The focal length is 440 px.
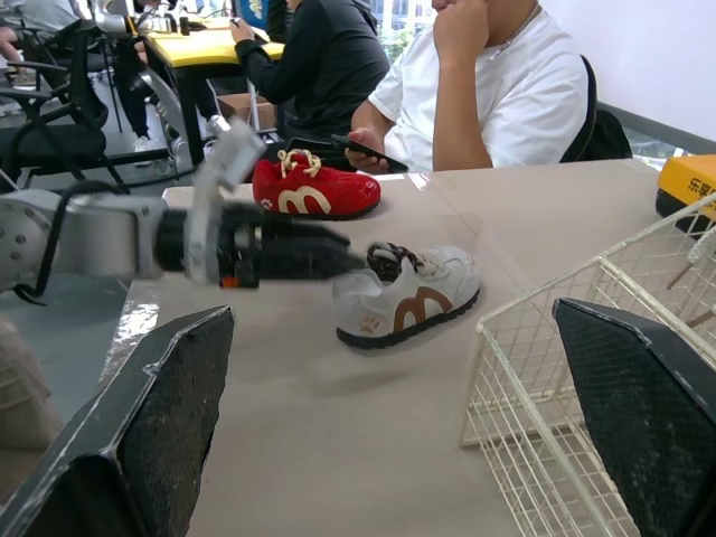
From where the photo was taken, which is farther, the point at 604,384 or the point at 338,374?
the point at 338,374

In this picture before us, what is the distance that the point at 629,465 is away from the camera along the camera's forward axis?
75 millimetres

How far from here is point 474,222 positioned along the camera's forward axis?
1.751ft

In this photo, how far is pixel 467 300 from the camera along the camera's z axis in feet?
1.19

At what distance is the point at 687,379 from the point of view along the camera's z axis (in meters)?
0.06

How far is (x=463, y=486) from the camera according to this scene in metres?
0.26

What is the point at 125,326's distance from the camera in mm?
379

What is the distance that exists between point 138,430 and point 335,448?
0.800ft

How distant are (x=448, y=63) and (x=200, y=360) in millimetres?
781

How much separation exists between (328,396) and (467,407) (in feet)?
0.34

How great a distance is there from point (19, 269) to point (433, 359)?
0.982 ft

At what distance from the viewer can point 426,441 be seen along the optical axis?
28.9 cm

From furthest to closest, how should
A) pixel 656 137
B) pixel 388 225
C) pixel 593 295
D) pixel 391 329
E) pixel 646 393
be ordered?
1. pixel 656 137
2. pixel 388 225
3. pixel 391 329
4. pixel 593 295
5. pixel 646 393

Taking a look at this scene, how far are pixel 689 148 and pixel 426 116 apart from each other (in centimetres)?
48.4

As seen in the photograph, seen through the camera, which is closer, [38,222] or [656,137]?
[38,222]

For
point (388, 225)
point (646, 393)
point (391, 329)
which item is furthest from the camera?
point (388, 225)

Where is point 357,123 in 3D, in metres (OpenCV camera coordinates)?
(-0.003, -0.364, 1.081)

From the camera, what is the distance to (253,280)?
29.6 cm

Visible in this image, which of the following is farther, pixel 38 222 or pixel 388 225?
pixel 388 225

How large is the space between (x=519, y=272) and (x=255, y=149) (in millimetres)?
290

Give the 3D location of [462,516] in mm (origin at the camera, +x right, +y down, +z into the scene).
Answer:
(60, 141, 250)

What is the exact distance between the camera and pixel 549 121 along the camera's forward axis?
2.346 ft

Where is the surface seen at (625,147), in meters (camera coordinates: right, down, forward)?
(0.460, -0.213, 0.744)
